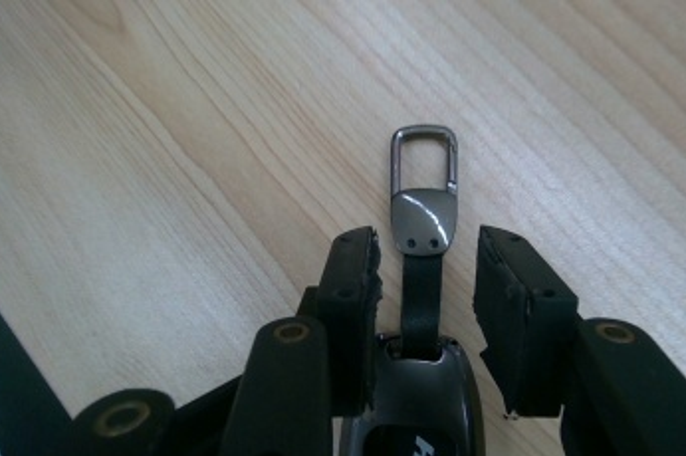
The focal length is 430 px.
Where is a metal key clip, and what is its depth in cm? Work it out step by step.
Position in the image: (423, 207)
Opposite edges: (424, 125), (424, 254)
Span in pixels = 254 − 125 = 129 px
Actual span ≈ 4.2 cm
Distance = focal length × actual span ÷ span in pixels = 430 × 4.2 ÷ 129 = 14.0 cm
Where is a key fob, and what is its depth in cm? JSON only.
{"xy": [415, 435], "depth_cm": 11.6}
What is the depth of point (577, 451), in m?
0.068
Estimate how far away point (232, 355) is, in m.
0.143
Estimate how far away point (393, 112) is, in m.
0.146
